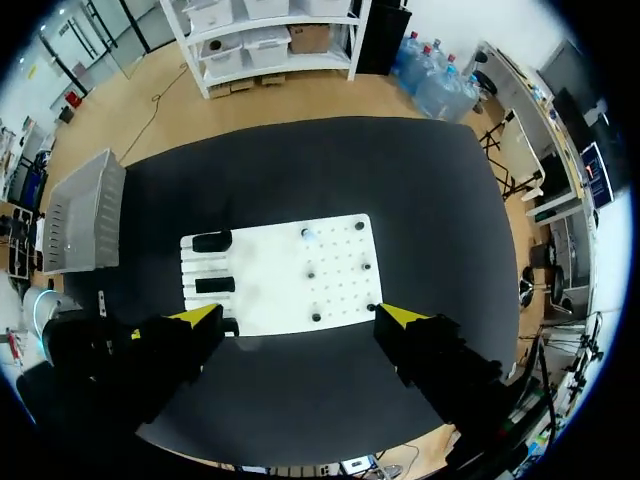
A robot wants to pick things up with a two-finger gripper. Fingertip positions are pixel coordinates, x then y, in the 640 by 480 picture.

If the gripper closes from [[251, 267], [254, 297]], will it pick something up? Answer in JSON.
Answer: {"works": false, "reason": "misses"}

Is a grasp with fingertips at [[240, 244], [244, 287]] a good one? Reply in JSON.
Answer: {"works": false, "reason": "slips"}

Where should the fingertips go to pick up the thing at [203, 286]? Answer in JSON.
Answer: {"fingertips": [[217, 270], [219, 299]]}

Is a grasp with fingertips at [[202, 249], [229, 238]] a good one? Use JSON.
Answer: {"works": false, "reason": "too_narrow"}

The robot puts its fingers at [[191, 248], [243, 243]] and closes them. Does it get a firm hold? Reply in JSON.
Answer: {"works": true}

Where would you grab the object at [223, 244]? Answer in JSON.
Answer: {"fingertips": [[215, 228], [217, 260]]}

